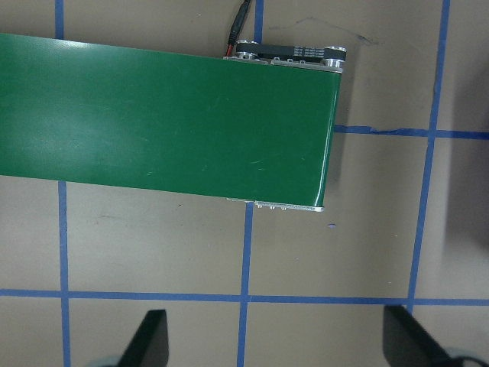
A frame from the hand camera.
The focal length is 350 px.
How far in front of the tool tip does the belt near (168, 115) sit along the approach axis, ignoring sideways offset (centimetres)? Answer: 24 centimetres
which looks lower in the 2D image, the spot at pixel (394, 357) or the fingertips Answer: The spot at pixel (394, 357)
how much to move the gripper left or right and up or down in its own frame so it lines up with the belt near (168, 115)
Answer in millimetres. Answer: Left: 98 millimetres, up: 112 millimetres
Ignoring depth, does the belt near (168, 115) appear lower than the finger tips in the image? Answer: No
